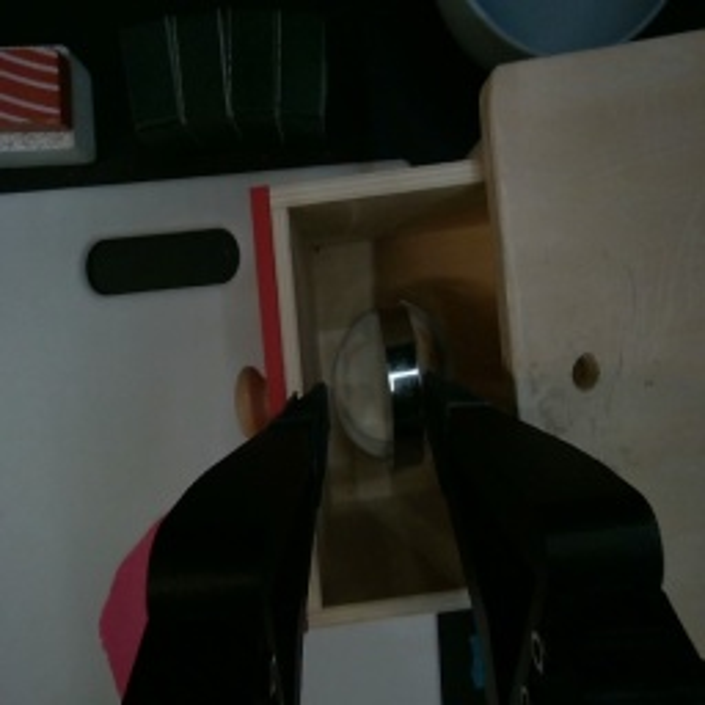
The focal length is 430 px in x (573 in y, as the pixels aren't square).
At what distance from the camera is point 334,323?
0.227 metres

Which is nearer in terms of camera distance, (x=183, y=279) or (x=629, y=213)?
(x=629, y=213)

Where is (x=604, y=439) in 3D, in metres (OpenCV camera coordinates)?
(0.078, 0.020, 0.130)

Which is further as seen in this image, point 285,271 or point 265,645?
point 285,271

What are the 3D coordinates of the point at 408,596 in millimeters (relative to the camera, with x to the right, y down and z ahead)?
(20, 61, 144)

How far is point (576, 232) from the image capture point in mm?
129

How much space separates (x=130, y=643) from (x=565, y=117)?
0.273 metres

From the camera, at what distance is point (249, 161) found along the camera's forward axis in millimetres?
228

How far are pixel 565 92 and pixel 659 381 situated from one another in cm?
7.2

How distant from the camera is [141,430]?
0.755ft

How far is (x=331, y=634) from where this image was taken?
23.9 centimetres

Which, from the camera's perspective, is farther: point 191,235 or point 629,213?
point 191,235

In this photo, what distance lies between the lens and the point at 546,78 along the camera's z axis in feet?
0.421

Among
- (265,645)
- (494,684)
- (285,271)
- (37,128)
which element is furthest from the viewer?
(37,128)

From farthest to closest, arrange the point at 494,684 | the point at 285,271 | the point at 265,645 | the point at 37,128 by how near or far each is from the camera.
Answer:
the point at 37,128 > the point at 285,271 > the point at 494,684 > the point at 265,645

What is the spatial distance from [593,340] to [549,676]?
8.3cm

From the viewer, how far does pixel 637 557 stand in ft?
0.231

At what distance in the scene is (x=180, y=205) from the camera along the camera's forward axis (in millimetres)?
227

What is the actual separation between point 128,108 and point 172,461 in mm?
142

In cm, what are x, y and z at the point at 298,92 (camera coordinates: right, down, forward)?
(-2.4, -9.1, 19.9)

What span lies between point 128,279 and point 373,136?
0.467 feet

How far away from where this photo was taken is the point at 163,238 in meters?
0.227

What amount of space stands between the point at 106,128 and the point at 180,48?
0.209 feet
